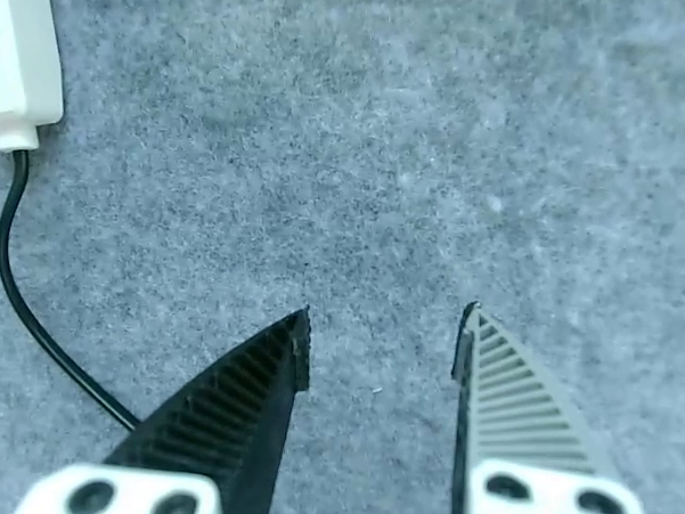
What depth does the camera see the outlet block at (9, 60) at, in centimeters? 14.3cm
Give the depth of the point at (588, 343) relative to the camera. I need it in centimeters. 13.5cm
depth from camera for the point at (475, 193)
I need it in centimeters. 13.6cm
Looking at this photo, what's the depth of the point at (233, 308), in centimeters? 16.0cm
